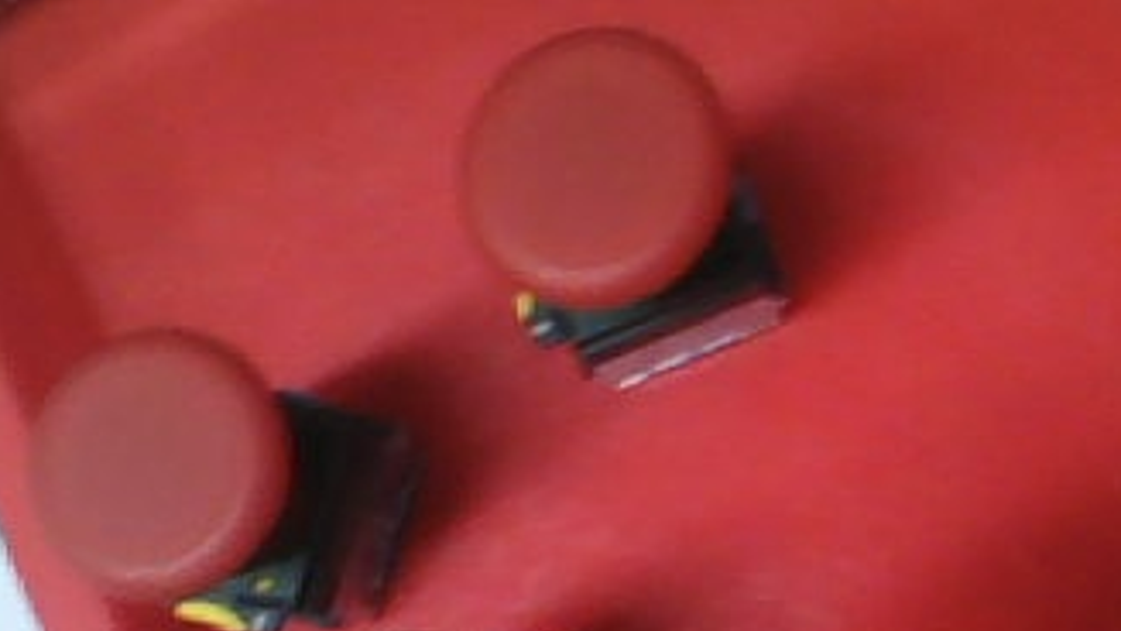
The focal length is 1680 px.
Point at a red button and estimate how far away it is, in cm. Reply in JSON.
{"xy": [598, 152], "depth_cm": 23.1}
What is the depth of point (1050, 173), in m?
0.29
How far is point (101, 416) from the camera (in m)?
0.24
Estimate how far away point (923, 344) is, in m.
0.29
